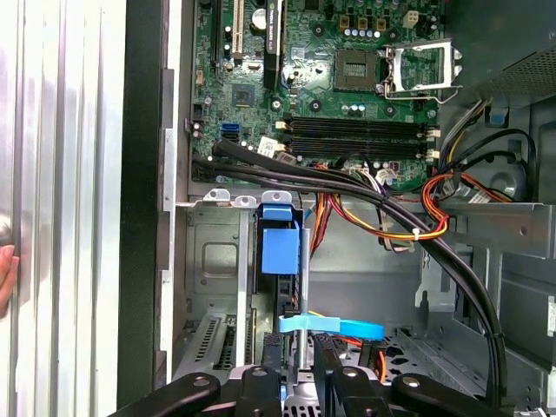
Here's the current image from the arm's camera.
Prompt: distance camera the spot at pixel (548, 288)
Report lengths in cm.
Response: 23.6

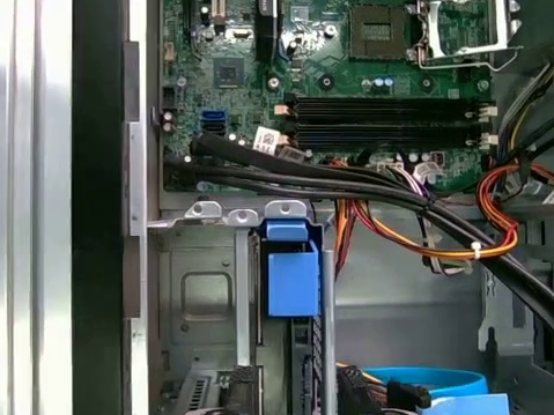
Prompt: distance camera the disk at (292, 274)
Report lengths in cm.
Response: 19.1

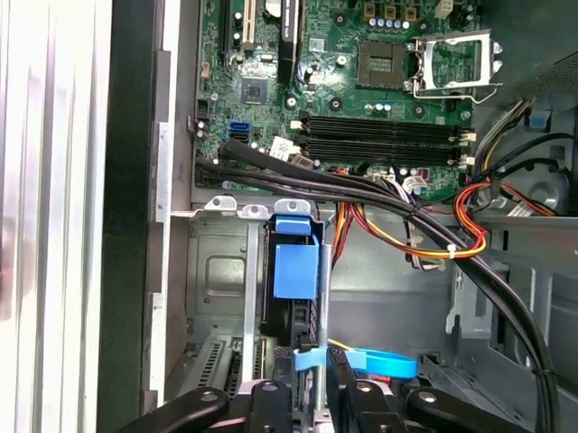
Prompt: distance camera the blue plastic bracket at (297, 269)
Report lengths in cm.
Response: 17.3

